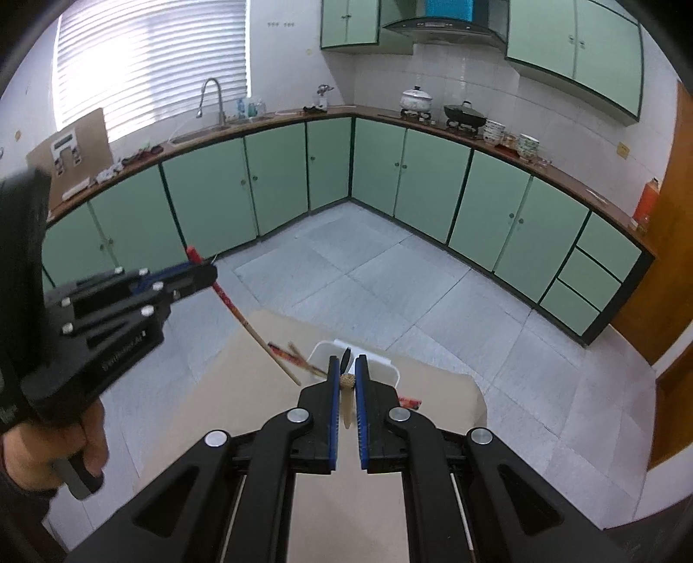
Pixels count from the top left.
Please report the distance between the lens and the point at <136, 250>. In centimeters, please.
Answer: About 112.1 centimetres.
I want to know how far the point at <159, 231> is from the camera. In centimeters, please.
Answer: About 118.3 centimetres.
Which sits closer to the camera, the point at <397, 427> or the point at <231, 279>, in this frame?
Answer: The point at <397, 427>.
